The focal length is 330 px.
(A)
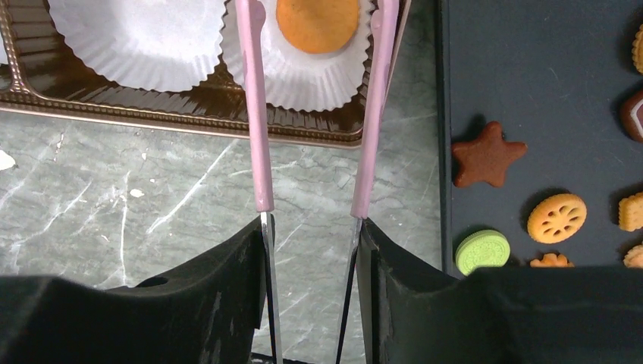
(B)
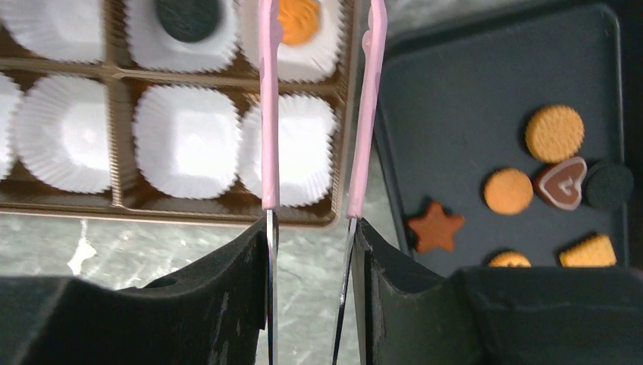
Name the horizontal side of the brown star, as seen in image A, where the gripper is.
left
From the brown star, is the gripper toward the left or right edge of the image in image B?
left
